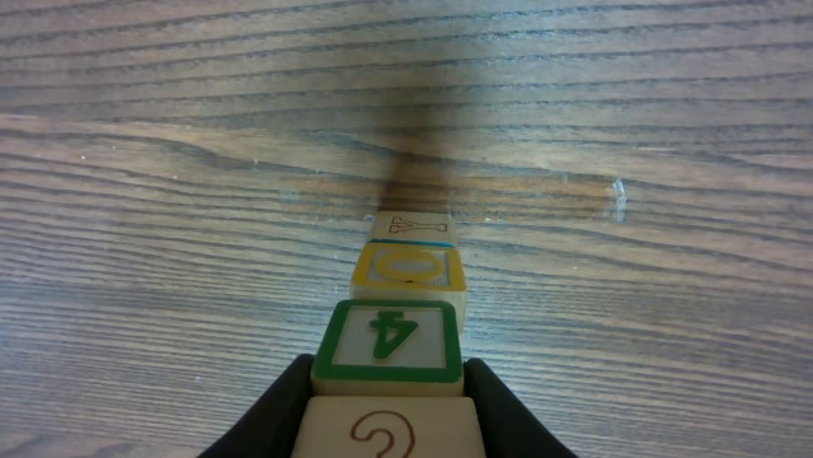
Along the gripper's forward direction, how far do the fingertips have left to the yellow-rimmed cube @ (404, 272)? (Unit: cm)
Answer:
2.9
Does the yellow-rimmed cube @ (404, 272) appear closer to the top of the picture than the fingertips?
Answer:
yes
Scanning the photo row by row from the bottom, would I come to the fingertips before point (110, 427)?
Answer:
no
